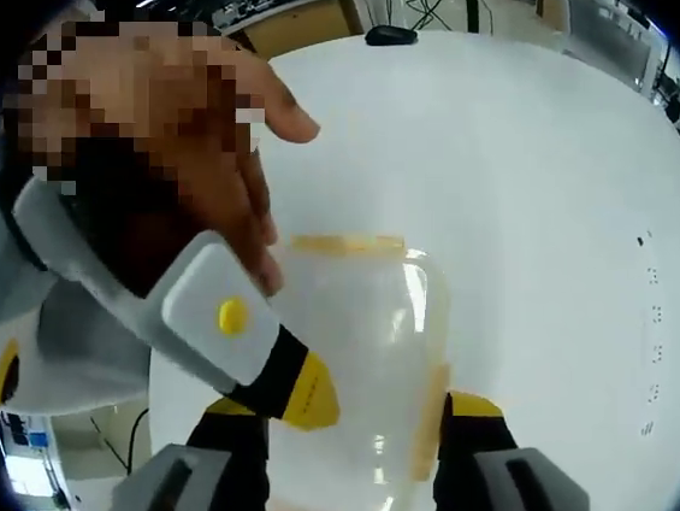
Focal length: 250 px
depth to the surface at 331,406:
7.8 centimeters
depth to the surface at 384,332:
18.2 centimeters
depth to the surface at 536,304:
15.2 centimeters
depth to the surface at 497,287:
16.8 centimeters
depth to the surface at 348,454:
15.3 centimeters
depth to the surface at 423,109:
25.7 centimeters
